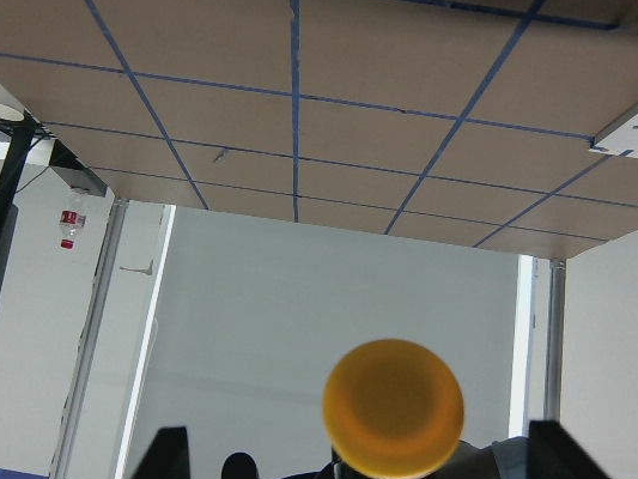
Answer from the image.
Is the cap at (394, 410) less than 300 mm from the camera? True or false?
True.
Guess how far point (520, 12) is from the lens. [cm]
The depth is 56.0 cm.
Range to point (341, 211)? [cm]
I'd estimate 134.1 cm.
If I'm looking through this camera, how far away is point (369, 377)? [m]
Approximately 0.157 m.
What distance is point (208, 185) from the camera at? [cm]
The depth is 127.7 cm.
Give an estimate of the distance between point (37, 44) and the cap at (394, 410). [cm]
78.4 cm or so.
